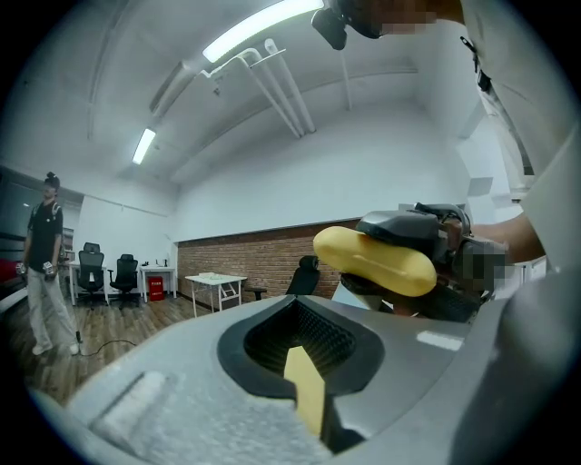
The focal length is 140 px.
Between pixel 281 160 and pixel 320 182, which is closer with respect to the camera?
pixel 320 182

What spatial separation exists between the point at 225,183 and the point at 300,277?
83.95 inches

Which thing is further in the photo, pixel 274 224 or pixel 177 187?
pixel 177 187

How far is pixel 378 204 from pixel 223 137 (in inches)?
105.61

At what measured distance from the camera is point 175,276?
2902 millimetres

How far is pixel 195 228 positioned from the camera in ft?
8.45

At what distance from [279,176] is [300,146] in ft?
1.76

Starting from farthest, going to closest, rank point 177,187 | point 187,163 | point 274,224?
point 177,187, point 187,163, point 274,224

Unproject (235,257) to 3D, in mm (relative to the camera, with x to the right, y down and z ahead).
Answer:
(-930, 487, 2125)

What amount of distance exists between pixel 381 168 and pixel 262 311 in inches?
68.88

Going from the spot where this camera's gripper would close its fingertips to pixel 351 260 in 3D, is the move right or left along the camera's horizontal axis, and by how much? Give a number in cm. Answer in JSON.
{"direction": "right", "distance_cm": 3.3}

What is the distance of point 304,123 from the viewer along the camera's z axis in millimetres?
1690

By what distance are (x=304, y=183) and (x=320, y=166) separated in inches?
11.88

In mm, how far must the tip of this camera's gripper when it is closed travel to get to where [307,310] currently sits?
23

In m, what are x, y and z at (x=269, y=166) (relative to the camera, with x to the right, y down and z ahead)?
(-0.348, -0.929, 1.950)

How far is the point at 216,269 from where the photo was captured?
7.500ft

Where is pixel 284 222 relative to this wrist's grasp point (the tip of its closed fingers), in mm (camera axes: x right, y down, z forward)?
(-103, -116, 1593)

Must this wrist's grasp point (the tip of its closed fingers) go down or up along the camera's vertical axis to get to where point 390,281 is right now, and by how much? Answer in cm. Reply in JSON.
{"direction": "up", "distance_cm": 1.8}

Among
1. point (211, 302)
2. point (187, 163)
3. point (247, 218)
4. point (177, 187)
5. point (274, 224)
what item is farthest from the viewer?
point (177, 187)

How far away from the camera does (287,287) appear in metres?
1.68

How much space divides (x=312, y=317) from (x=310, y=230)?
1616mm

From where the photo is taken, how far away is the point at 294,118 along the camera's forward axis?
150.6cm

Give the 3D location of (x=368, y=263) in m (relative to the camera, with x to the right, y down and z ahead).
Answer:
(0.051, 0.024, 0.083)

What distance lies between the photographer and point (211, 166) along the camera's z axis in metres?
2.69

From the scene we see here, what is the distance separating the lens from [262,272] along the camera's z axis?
1864 millimetres

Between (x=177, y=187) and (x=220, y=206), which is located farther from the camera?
(x=177, y=187)

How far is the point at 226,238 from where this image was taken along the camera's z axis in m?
2.29
